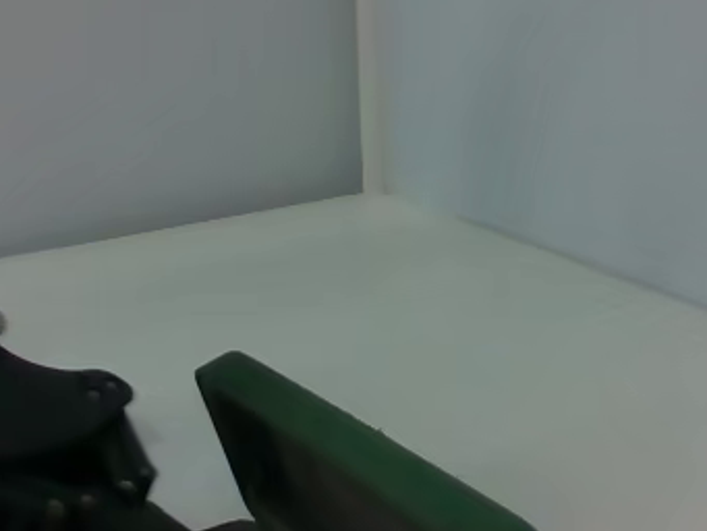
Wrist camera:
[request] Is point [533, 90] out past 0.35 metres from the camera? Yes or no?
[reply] Yes.
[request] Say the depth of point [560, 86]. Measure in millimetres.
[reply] It's 754 millimetres away.
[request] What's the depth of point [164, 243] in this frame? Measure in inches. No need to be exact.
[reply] Looks like 35 inches.
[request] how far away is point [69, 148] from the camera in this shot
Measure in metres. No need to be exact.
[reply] Estimated at 0.88 metres.
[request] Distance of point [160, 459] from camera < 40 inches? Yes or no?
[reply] Yes.
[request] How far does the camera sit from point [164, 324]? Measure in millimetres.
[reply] Its depth is about 727 millimetres.
